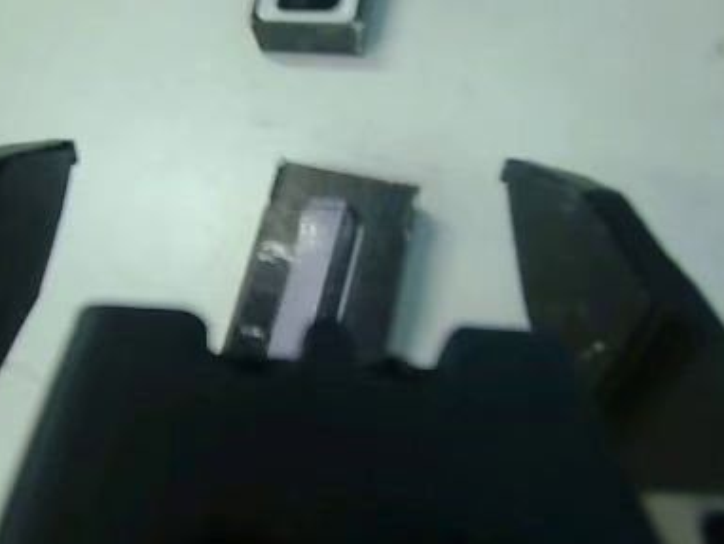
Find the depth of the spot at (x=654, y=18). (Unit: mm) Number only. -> 240
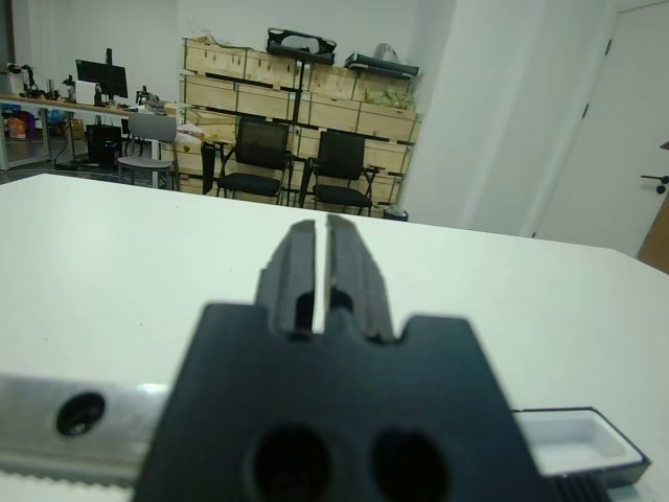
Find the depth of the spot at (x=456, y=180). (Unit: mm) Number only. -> 2669
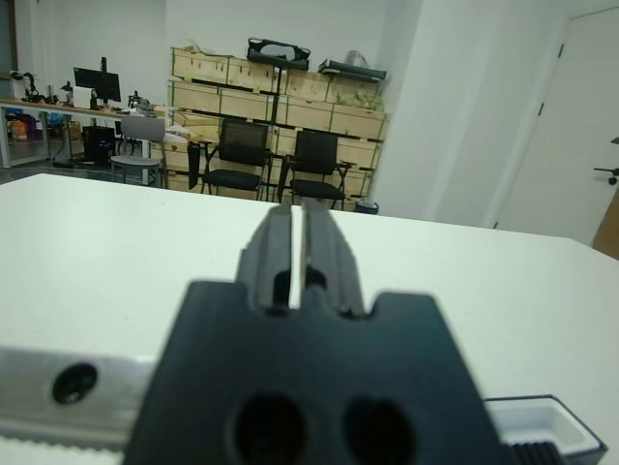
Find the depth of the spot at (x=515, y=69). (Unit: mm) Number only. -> 2262
